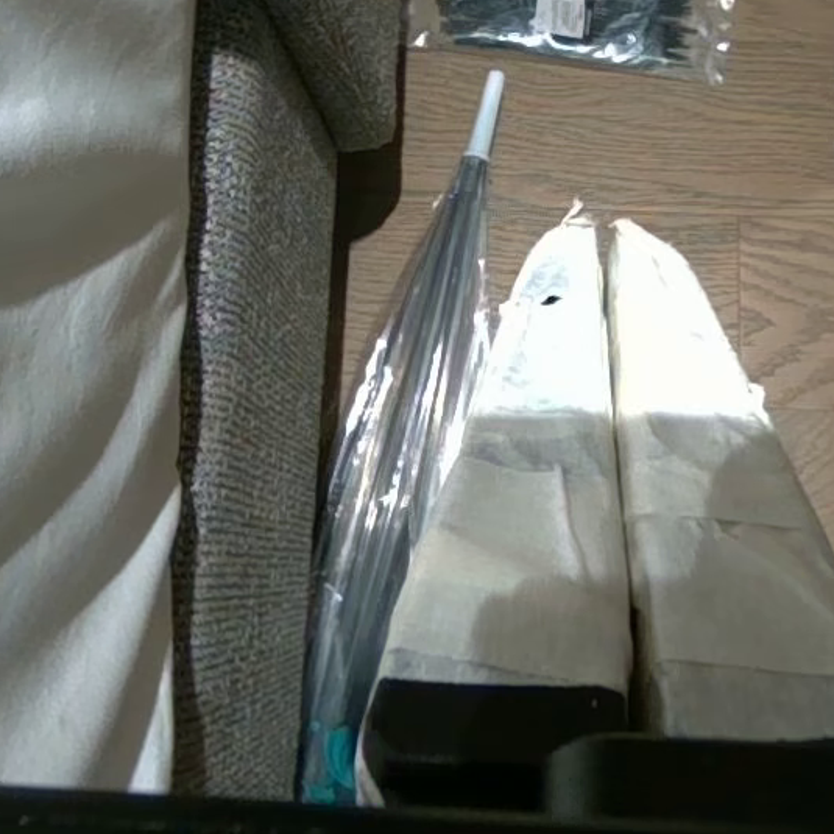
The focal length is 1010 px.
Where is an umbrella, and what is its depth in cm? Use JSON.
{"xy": [415, 387], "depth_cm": 64.4}
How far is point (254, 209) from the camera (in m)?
0.40
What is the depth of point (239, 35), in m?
0.39
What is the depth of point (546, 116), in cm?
72.8
